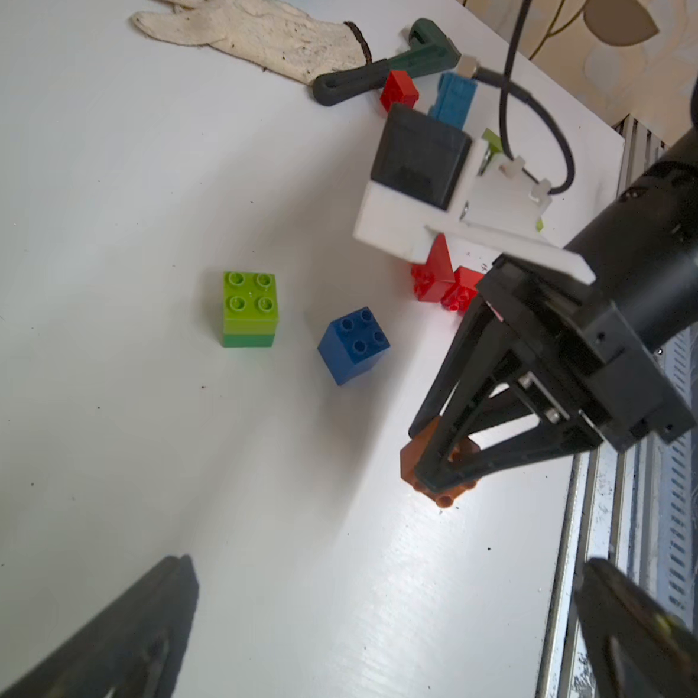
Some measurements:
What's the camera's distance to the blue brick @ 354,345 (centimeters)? 25.6 cm.
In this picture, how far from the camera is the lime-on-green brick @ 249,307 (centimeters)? 24.0 cm.
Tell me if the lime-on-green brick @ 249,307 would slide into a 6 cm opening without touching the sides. Yes.
